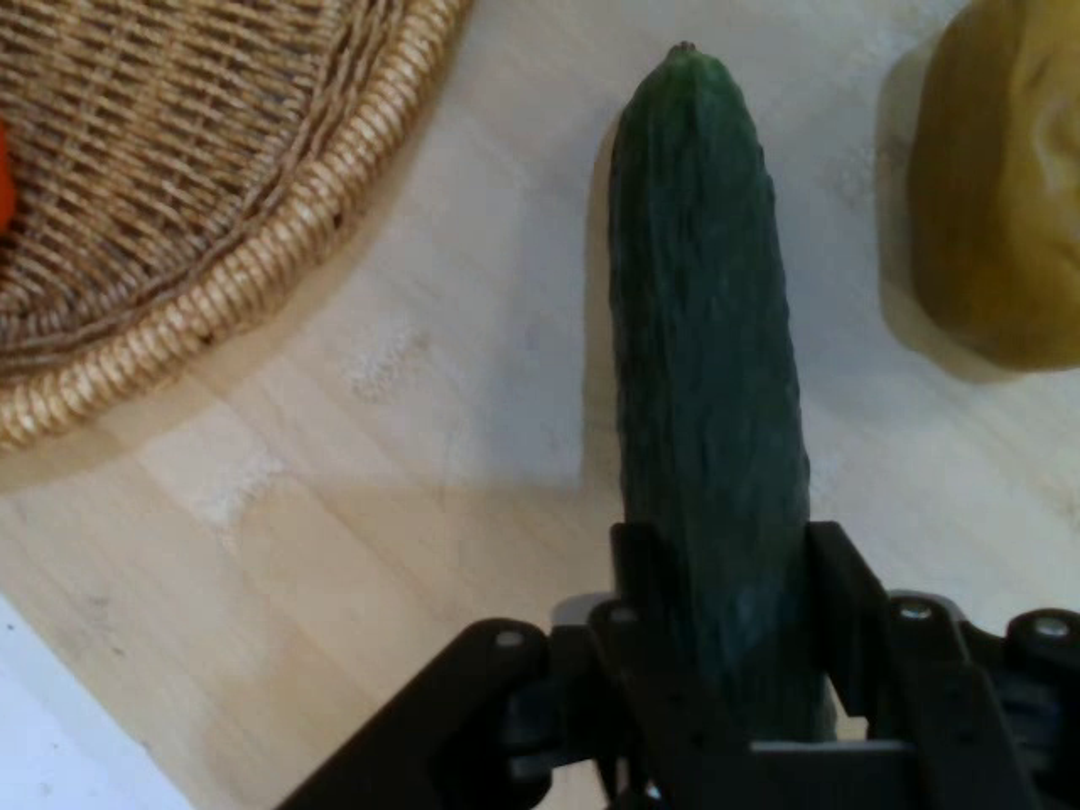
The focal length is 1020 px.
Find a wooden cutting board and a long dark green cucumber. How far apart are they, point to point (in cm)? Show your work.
Wooden cutting board: at (390, 559), depth ~ 24.1 cm
Long dark green cucumber: at (709, 388), depth ~ 17.6 cm
Difference in the image plane ~ 7.6 cm
Depth difference = 24.1 - 17.6 = 6.5 cm
Total distance = sqrt(difference in the image plane**2 + depth difference**2) = sqrt(7.6**2 + 6.5**2) = 10.0 cm
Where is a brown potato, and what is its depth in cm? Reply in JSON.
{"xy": [999, 188], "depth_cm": 20.7}
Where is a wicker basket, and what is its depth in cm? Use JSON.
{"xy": [205, 188], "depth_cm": 25.9}
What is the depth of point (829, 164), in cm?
26.1
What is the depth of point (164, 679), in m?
0.24
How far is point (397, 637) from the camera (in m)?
0.24
